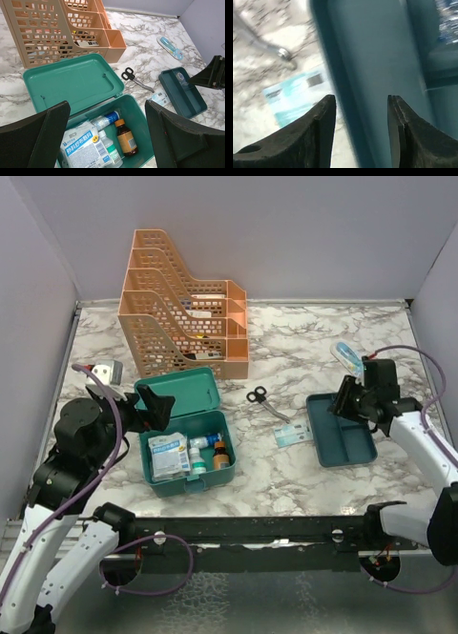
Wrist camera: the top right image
lateral correction for the blurred packet at x=291, y=95: 80 millimeters left.
forward gap from the fingertips along the approach axis to the blurred packet at x=291, y=95: 71 millimeters.
